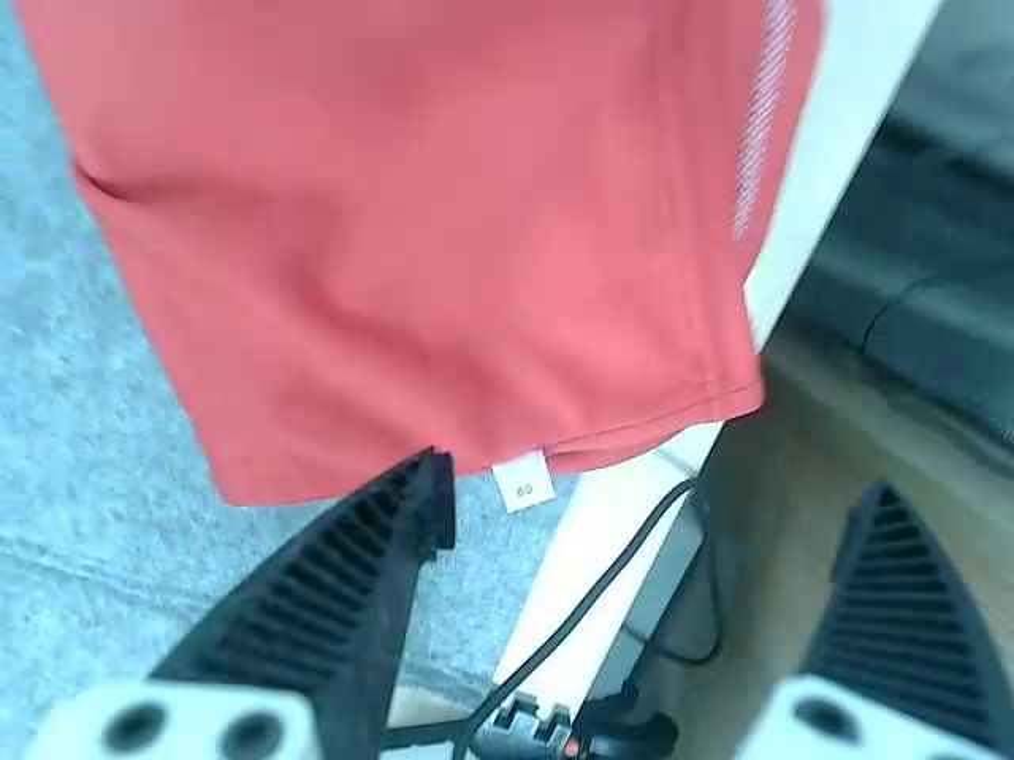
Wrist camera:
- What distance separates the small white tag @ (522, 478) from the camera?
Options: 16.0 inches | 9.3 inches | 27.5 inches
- 9.3 inches
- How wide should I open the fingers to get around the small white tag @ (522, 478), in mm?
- 18 millimeters
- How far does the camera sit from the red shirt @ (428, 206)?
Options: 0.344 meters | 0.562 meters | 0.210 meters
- 0.210 meters
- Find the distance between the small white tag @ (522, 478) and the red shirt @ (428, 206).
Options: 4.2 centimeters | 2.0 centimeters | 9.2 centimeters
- 9.2 centimeters
